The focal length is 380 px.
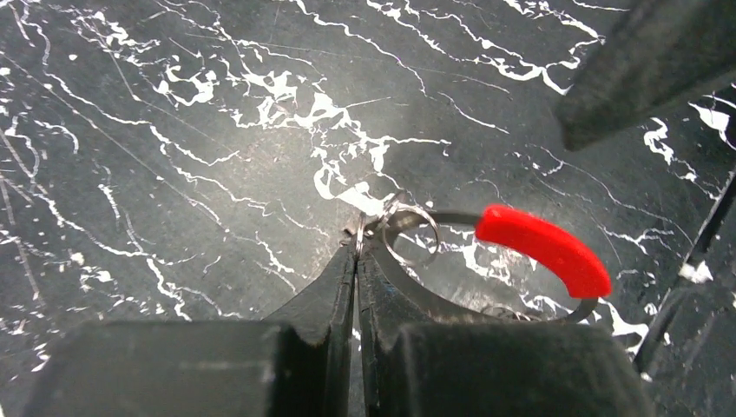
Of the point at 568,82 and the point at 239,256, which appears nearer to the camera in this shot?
the point at 239,256

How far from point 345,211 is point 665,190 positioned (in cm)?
20.2

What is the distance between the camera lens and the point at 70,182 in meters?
0.244

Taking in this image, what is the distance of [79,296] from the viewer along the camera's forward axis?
0.744 ft

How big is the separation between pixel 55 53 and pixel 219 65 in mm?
122

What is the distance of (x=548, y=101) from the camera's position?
0.817ft

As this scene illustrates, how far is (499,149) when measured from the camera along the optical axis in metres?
0.242

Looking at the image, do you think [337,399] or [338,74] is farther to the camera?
[338,74]

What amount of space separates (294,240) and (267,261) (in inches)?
0.81

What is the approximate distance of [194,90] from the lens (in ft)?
0.843

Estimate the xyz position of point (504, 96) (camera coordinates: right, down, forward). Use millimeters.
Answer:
(96, -77, 250)

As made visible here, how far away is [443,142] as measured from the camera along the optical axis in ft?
0.800

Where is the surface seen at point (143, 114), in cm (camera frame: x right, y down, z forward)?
(-14.8, -6.7, 25.4)

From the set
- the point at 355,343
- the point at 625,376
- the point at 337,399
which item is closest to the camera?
the point at 625,376

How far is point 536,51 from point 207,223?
0.819 feet

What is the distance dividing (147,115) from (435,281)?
22.0cm

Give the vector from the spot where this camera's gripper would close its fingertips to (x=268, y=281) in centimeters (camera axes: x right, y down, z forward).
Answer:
(-5.3, 2.4, 7.7)

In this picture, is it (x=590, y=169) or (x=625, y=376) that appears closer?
(x=625, y=376)

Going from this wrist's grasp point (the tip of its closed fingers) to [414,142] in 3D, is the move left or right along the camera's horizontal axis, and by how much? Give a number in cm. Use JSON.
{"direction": "right", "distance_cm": 3.7}

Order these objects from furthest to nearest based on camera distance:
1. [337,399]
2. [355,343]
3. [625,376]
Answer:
[355,343] > [337,399] > [625,376]

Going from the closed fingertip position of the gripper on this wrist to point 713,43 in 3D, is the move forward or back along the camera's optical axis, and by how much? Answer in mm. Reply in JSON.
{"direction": "back", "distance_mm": 92}

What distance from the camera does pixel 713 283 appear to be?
22.2cm

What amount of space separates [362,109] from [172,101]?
0.131 meters

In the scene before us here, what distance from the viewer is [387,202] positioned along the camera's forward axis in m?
0.236

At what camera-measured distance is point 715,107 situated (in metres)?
0.245

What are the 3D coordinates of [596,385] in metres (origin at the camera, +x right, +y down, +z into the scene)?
(0.019, 0.014, 0.030)

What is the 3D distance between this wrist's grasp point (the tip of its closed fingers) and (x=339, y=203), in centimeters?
9.0
